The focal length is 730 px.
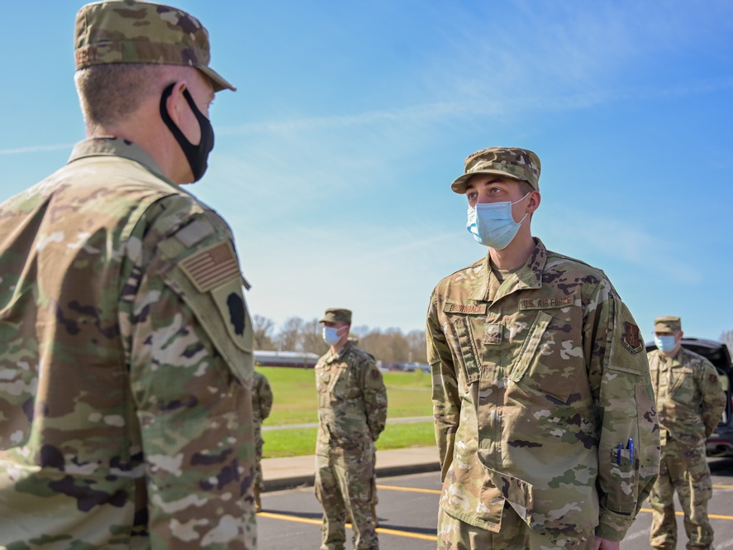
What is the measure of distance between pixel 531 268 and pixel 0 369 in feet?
8.71

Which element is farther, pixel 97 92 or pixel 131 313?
pixel 97 92

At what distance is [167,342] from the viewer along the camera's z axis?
1.41 metres

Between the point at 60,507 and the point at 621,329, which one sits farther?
the point at 621,329

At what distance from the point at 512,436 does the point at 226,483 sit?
7.11ft

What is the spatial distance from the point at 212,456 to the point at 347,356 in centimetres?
674

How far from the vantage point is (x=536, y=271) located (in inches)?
143

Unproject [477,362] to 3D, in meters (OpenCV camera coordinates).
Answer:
(0.54, 0.43, 3.60)

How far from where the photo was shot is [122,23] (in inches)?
69.2

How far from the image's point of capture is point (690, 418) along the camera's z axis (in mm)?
8309

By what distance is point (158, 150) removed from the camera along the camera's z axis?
70.9 inches

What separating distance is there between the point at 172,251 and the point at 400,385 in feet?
187

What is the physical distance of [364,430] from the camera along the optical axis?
25.4 ft

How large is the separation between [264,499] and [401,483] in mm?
2551

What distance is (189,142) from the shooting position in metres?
1.84

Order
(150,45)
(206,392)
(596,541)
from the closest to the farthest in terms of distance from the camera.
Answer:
(206,392)
(150,45)
(596,541)

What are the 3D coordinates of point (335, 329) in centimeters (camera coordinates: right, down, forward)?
(-35, 63, 842)

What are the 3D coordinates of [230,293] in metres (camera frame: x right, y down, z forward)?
(-0.28, 0.04, 1.50)

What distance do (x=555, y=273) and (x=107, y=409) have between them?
8.47ft

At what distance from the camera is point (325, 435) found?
25.6ft

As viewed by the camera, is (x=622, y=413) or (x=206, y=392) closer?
(x=206, y=392)

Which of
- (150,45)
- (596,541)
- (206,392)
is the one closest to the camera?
(206,392)

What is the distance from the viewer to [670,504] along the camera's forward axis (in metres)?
7.42
